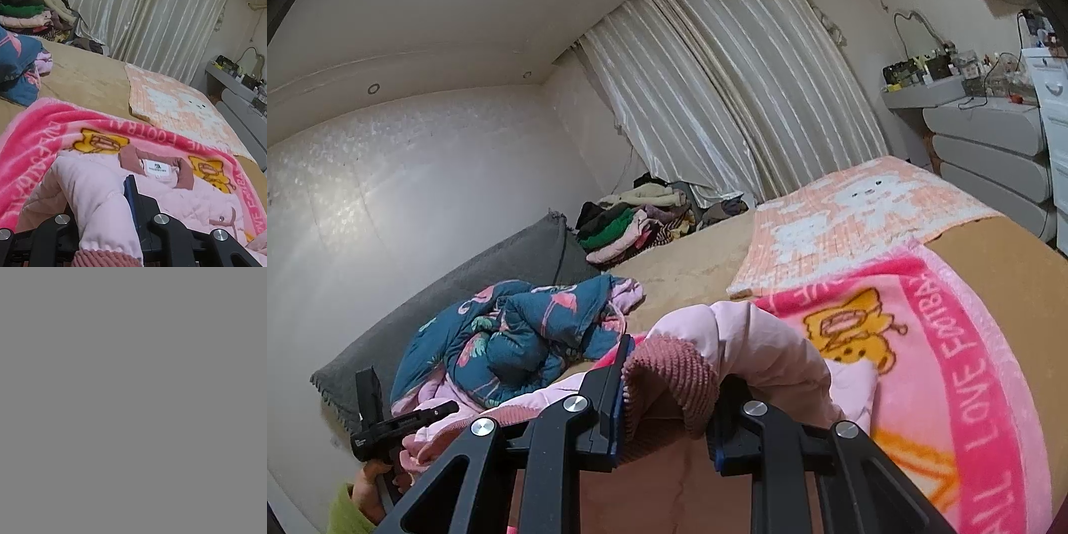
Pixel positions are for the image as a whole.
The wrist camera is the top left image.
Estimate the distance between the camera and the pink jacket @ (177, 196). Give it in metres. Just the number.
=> 0.42
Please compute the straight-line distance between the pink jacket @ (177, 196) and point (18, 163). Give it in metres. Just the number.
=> 0.38
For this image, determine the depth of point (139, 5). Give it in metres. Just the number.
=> 2.15
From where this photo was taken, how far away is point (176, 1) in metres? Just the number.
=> 2.17
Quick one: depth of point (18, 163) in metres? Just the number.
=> 0.41
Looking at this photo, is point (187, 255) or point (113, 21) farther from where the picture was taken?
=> point (113, 21)
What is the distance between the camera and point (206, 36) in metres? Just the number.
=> 2.46
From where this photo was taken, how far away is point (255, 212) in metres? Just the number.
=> 0.58
